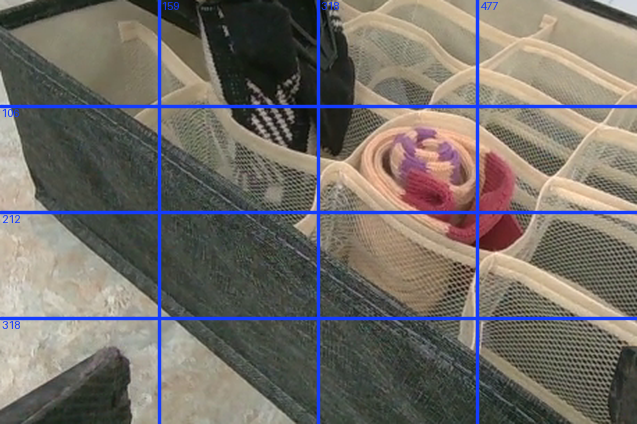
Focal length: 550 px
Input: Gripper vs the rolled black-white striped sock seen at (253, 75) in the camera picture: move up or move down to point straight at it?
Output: up
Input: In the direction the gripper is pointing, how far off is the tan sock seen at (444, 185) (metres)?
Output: 0.122
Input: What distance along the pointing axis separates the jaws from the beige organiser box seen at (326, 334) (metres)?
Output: 0.069
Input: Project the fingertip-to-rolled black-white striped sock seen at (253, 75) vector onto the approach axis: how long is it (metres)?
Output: 0.149
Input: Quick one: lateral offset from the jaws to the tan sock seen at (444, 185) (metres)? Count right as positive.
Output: 0.030
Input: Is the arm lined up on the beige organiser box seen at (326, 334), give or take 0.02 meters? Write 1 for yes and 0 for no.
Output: 0
